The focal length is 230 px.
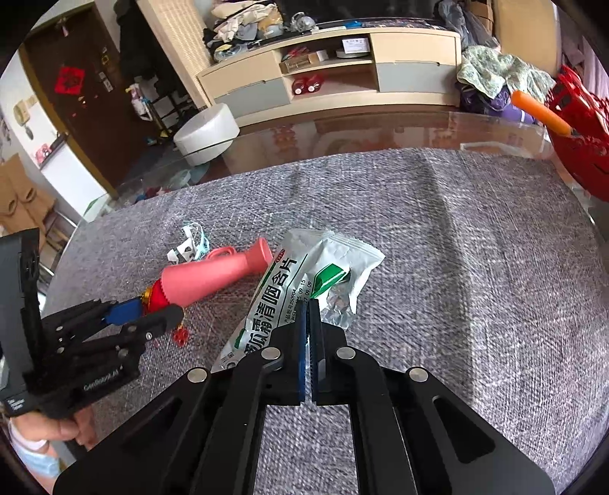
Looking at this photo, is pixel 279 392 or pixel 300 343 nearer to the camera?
pixel 279 392

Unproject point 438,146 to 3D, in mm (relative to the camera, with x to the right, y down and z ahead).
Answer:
(161, -125, 227)

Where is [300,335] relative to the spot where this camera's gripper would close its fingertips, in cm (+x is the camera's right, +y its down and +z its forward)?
(-0.3, -0.2, -3.8)

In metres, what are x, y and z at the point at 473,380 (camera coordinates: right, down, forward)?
(0.099, 0.076, 0.094)

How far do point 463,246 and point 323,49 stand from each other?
4.670ft

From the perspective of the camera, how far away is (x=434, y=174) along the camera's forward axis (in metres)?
0.184

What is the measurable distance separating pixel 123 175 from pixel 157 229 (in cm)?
207.8

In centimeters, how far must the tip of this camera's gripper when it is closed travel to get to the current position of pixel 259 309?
2.9

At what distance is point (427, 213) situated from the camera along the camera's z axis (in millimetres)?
169

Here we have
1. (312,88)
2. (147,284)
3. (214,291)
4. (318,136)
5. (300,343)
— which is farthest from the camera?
(312,88)

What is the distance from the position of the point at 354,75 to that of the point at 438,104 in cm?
56.1

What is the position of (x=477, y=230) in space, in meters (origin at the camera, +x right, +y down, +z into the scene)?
(0.135, -0.016, 0.146)

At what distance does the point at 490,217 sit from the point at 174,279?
0.845 ft

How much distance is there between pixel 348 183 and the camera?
0.210 m

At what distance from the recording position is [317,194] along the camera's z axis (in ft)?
0.691

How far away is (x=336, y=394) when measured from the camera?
6.4 centimetres

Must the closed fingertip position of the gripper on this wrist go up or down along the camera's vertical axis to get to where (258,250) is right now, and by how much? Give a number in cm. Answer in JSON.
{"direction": "up", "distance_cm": 3.7}

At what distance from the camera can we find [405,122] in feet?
0.889

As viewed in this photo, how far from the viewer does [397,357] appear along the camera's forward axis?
0.121 metres

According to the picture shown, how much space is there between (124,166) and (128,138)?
299 millimetres

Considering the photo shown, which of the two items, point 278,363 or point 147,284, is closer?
point 278,363

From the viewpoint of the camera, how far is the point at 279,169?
249mm

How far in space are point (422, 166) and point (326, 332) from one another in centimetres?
18.5

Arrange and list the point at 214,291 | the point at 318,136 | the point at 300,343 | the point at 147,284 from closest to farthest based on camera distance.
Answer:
the point at 300,343, the point at 214,291, the point at 147,284, the point at 318,136

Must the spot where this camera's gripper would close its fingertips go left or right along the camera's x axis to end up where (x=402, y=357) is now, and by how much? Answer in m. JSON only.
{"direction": "right", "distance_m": 0.057}

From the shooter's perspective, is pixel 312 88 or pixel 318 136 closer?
pixel 318 136

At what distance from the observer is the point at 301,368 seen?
0.074 meters
